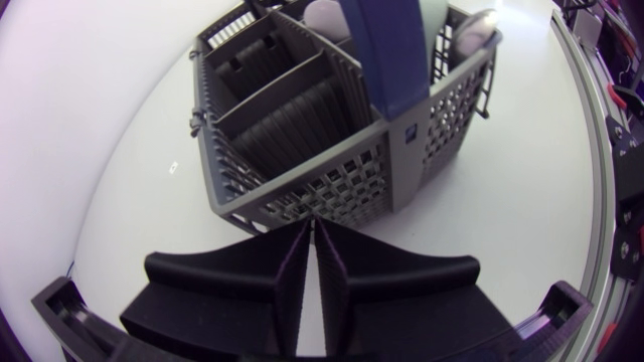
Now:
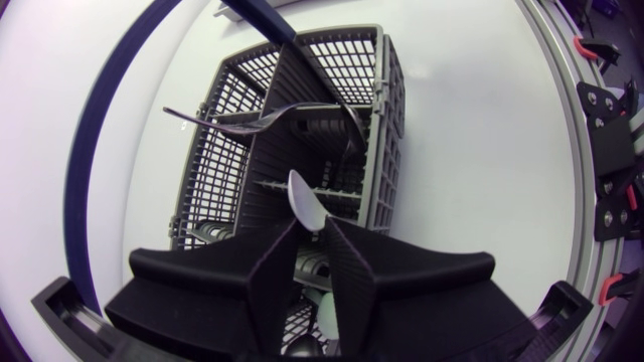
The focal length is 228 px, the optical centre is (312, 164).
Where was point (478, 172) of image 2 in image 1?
[503, 166]
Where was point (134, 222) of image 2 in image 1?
[128, 142]
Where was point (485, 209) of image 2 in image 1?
[505, 206]
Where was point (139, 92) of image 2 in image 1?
[185, 29]
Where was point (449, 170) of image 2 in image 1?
[474, 154]
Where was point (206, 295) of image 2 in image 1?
on the gripper
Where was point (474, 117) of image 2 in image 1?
[506, 117]
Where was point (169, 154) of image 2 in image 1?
[191, 85]
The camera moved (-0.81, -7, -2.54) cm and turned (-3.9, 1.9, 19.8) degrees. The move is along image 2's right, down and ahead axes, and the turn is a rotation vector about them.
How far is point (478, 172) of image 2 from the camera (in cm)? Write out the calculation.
Match in image 1: (503, 166)
Lens distortion: too large to triangulate
Estimated depth ~ 17.3 cm
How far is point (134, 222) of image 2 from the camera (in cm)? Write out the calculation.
Match in image 1: (128, 142)
Lens distortion: too large to triangulate
Estimated depth ~ 43.1 cm
